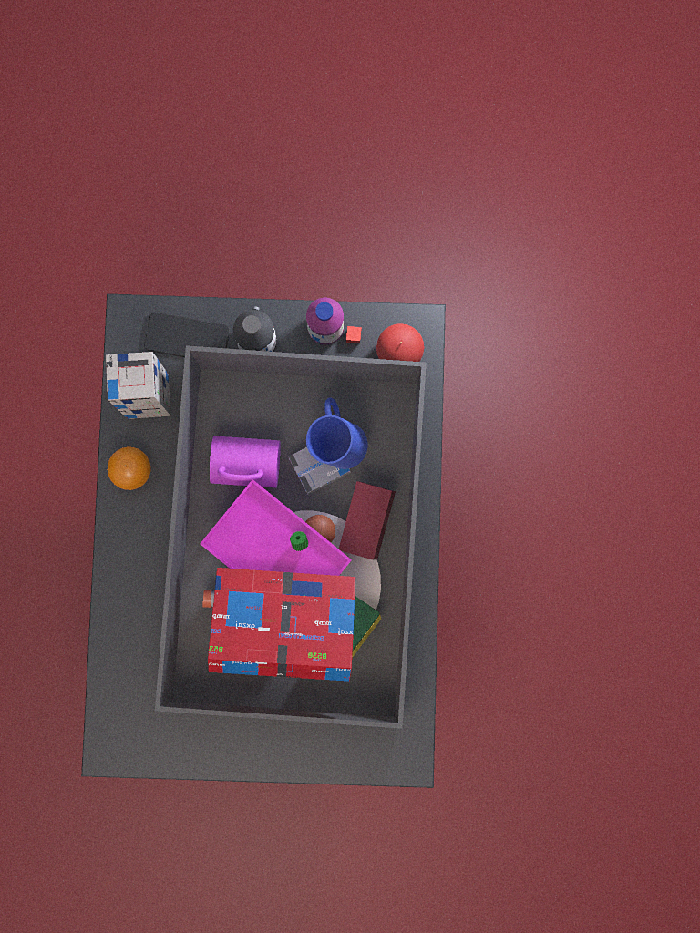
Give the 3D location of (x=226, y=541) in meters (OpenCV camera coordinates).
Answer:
(-0.207, 0.126, 2.351)

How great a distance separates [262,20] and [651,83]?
0.904 meters

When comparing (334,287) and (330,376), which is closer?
(330,376)

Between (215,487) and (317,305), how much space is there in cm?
37.2

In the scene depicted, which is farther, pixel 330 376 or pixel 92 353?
pixel 92 353

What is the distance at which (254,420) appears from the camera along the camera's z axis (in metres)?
2.485

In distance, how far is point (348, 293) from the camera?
10.374ft

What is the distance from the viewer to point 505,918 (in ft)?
9.867

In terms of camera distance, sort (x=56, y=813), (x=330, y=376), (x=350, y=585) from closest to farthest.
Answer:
(x=350, y=585) < (x=330, y=376) < (x=56, y=813)

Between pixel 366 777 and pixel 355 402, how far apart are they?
654 millimetres

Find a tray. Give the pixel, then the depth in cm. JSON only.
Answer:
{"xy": [268, 538], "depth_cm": 235.0}

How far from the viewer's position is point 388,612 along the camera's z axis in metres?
2.447

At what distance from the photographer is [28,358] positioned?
314.4cm

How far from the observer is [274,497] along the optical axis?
247.0cm

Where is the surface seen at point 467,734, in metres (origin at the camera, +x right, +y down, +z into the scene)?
(0.255, 0.583, 3.051)

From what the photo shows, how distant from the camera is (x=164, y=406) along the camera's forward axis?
2.405 m

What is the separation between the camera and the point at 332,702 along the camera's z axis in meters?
2.430

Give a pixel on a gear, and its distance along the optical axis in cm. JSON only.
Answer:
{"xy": [299, 541], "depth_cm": 231.9}

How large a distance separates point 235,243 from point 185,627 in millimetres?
1072
